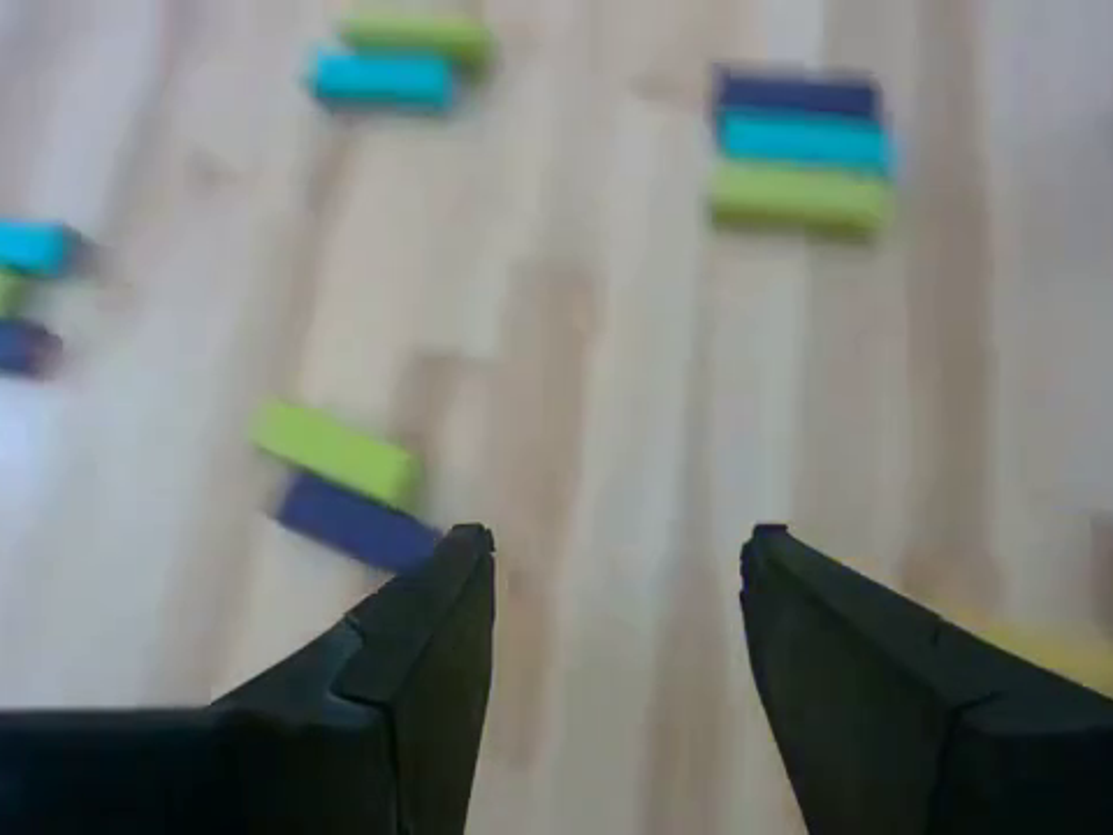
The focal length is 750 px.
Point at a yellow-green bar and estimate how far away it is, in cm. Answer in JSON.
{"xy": [764, 195], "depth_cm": 33.7}
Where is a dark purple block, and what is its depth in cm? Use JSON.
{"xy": [330, 513], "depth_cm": 32.0}
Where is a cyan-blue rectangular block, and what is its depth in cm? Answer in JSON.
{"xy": [22, 244], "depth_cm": 37.3}
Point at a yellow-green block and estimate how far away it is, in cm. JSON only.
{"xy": [362, 462], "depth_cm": 32.4}
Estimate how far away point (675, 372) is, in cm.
33.4
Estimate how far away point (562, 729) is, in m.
0.30
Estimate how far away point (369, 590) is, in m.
0.32
